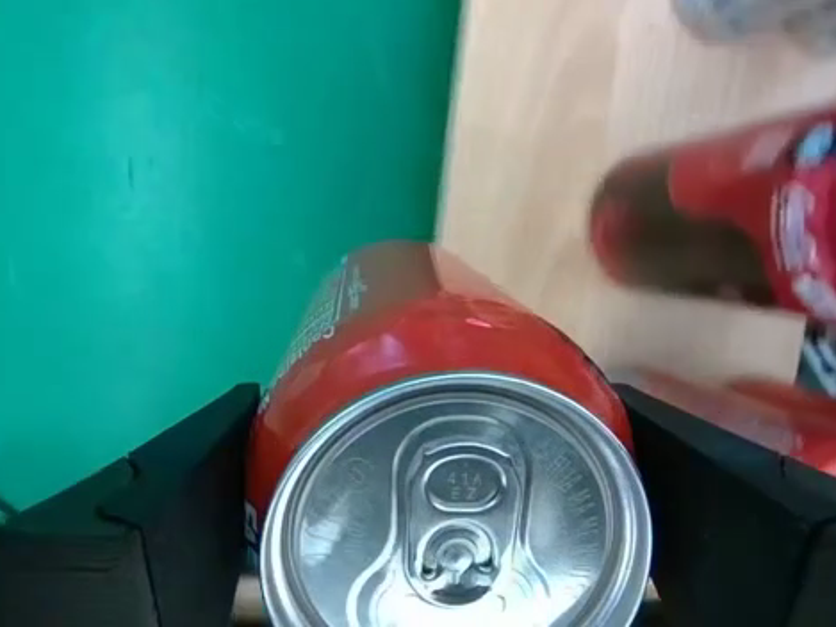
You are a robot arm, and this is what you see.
1. What is the two-direction offset between the gripper axis and the red cola can at <778, 214>?
A: left: 99 millimeters, then up: 27 millimeters B: right: 99 millimeters, then up: 27 millimeters C: left: 99 millimeters, then down: 27 millimeters D: right: 99 millimeters, then down: 27 millimeters
B: right: 99 millimeters, then up: 27 millimeters
2. How far is the red cola can at <778, 214> from me, looking through this camera?
A: 722 millimeters B: 338 millimeters C: 158 millimeters
C: 158 millimeters
